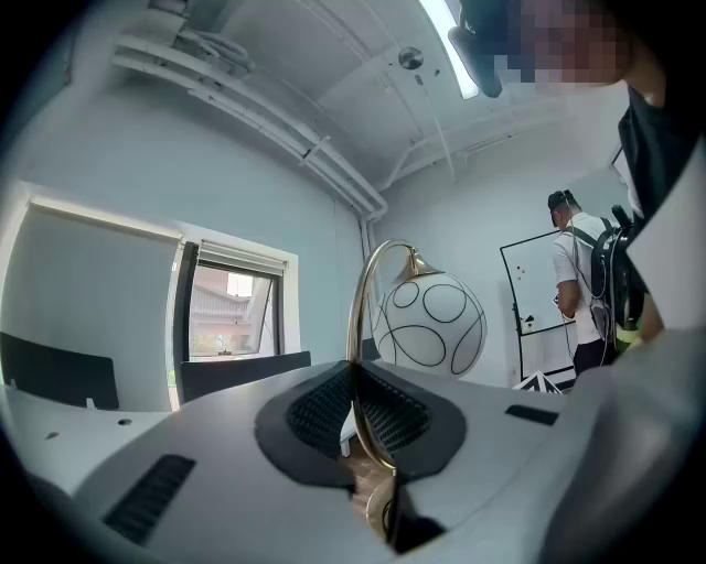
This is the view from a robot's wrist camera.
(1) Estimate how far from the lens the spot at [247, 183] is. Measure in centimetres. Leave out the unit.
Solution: 105.0
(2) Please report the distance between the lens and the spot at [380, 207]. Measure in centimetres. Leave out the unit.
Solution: 224.2
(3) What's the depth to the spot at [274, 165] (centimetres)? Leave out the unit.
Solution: 129.6
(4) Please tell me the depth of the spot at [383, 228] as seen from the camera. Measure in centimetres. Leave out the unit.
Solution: 246.0
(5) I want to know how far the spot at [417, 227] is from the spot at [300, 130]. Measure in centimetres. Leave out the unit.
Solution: 181.7
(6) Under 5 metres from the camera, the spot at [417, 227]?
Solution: yes
